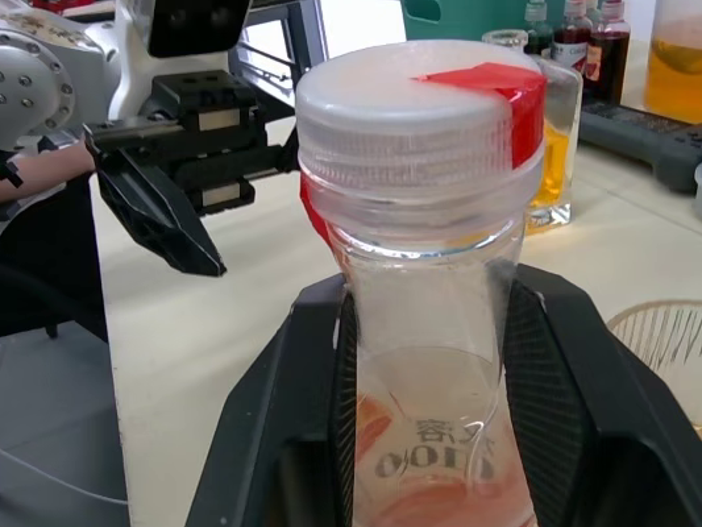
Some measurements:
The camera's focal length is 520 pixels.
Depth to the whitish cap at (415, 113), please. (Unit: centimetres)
It's 6.4 centimetres away.
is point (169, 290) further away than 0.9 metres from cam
No
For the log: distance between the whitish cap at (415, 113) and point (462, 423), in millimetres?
60 millimetres or so.
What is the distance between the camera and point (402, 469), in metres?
Point (402, 469) sits about 0.103 metres away.
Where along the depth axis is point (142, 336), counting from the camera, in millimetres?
344 millimetres, roughly.
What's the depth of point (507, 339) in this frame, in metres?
Close to 0.088 metres.
